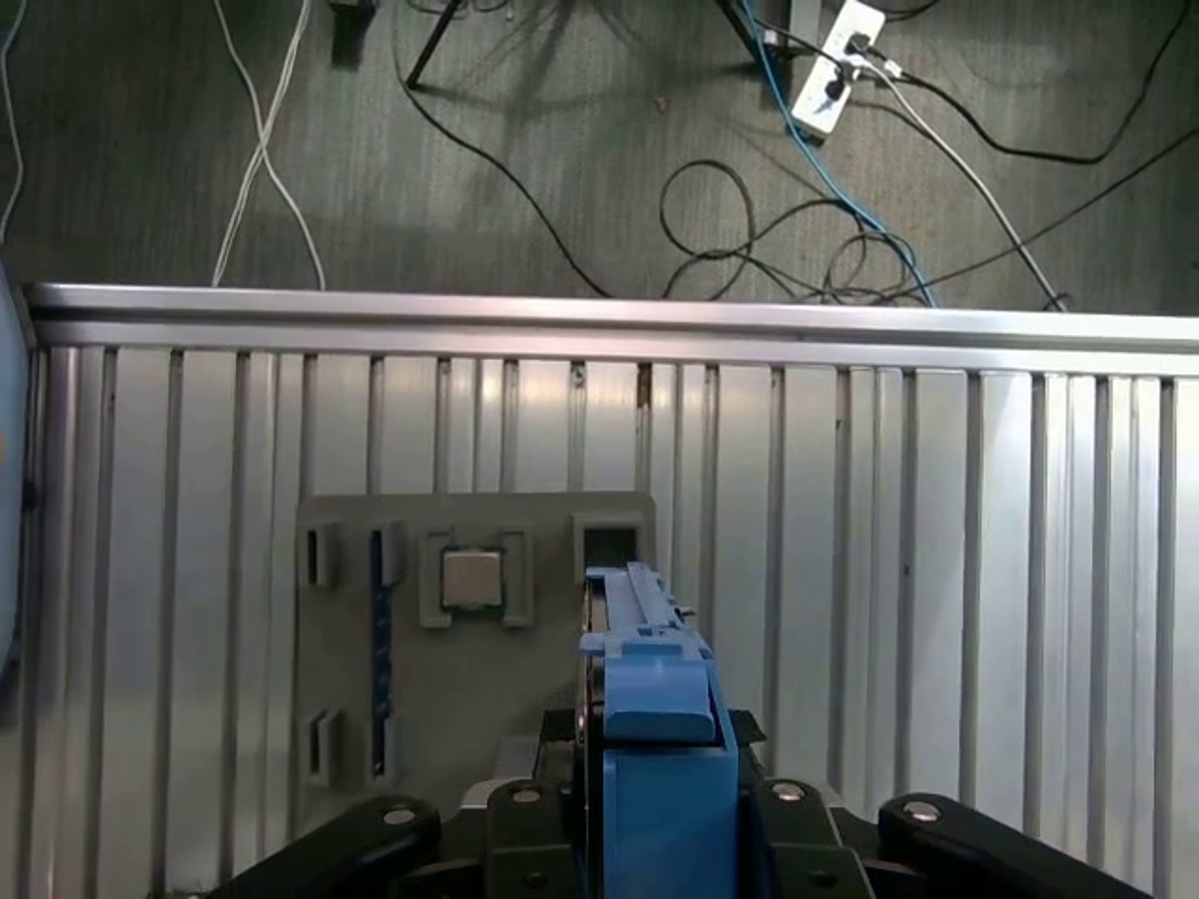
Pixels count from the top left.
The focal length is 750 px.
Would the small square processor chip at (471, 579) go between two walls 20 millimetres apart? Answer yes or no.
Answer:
no
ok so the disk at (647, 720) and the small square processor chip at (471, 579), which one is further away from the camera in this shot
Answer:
The small square processor chip.
